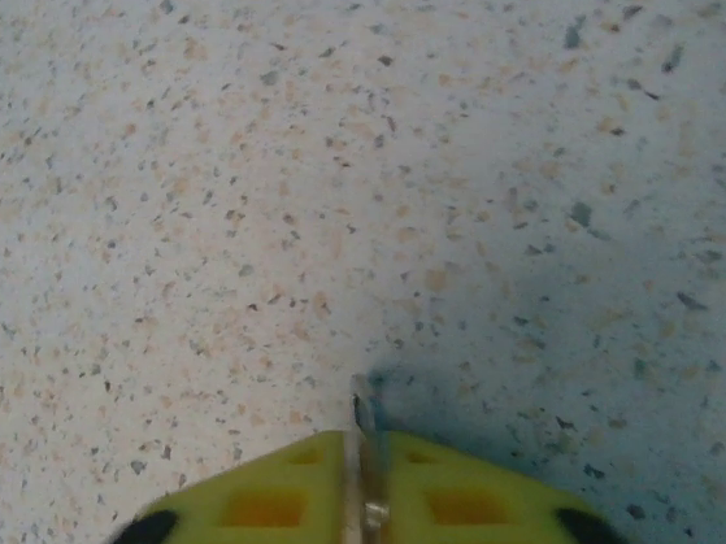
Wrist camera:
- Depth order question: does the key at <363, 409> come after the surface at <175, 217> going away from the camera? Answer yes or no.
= No.
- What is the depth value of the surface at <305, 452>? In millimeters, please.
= 82
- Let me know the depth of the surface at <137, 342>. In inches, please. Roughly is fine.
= 5
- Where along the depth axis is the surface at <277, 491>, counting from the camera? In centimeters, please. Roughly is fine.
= 7
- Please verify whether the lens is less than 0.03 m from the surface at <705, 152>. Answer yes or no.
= No.
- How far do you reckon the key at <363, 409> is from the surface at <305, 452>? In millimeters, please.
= 17
